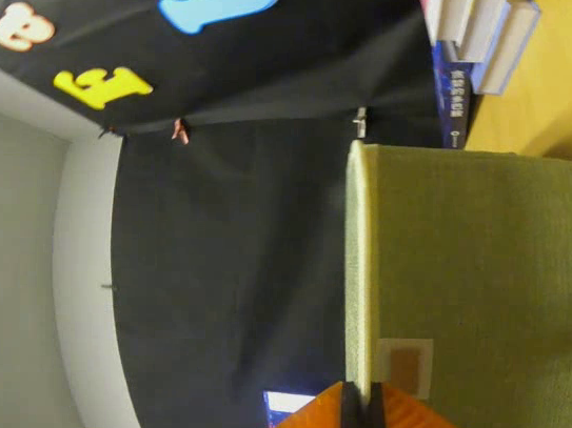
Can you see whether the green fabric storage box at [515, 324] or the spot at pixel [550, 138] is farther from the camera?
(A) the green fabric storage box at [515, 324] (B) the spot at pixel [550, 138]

(B) the spot at pixel [550, 138]

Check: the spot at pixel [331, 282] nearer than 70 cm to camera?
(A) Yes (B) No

(B) No

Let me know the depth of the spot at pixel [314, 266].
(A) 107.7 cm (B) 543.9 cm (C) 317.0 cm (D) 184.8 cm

(A) 107.7 cm

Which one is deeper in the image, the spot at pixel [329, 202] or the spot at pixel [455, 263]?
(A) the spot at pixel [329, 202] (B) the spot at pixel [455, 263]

(A) the spot at pixel [329, 202]

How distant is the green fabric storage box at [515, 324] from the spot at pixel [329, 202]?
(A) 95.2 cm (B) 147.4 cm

(A) 95.2 cm

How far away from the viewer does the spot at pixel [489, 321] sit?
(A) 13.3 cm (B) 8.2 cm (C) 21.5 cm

(A) 13.3 cm

